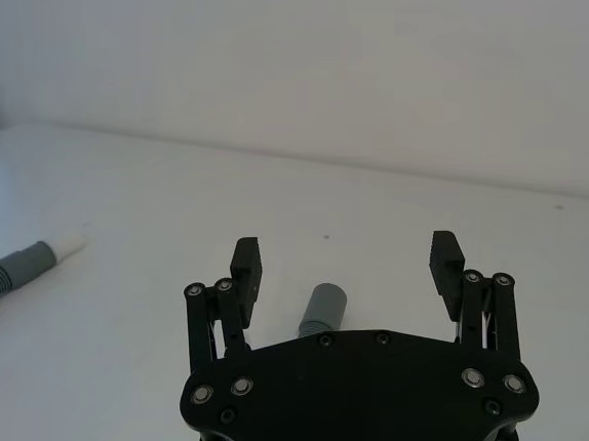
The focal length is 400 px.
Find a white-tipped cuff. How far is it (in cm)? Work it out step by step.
Position in the image: (46, 257)
Edges: (32, 245), (45, 271)
Apparent span = √((45 − 32)² + (271 − 245)²) = 29 px
Real span ≈ 2.5 cm
Distance = focal length × real span / apparent span = 400 × 2.5 / 29 = 34.5 cm
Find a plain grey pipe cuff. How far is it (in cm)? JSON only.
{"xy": [323, 308], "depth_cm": 28.3}
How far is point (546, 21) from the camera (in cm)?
35.9
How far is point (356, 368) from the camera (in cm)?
10.6
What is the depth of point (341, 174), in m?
0.483
